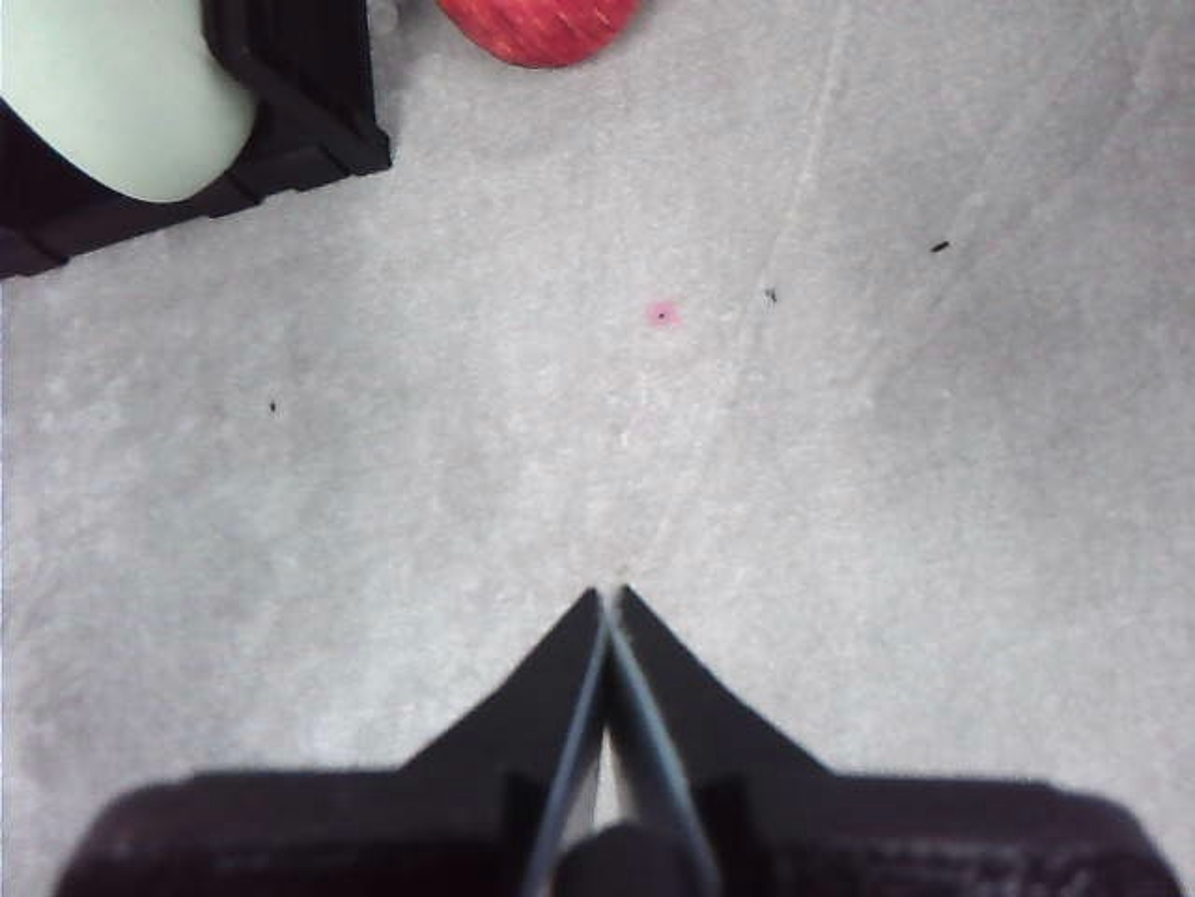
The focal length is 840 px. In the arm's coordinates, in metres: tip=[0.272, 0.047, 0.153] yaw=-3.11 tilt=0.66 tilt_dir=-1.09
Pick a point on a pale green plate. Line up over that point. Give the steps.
Pale green plate: at (112, 96)
Going straight down, the gripper lands at: (748, 621)
Offset right in the image ~ -0.155 m
Offset up in the image ~ 0.138 m
Image right, in the arm's axes = (cos(yaw), sin(yaw)) = (cos(-3.11), sin(-3.11)) = (-1.000, -0.032)
Image up, in the arm's axes = (-sin(yaw), cos(yaw)) = (0.032, -1.000)
Move = offset right * image right + offset up * image up = -0.155 * (-1.000, -0.032) + 0.138 * (0.032, -1.000) = (0.159, -0.133) m
New position = tip + move = (0.272, 0.047) + (0.159, -0.133) = (0.431, -0.086) m
Distance to move = sqrt(0.159**2 + (-0.133)**2) = 0.207 m
Lined up before the move (within 0.02 m)? 0.207 >= 0.02, so no
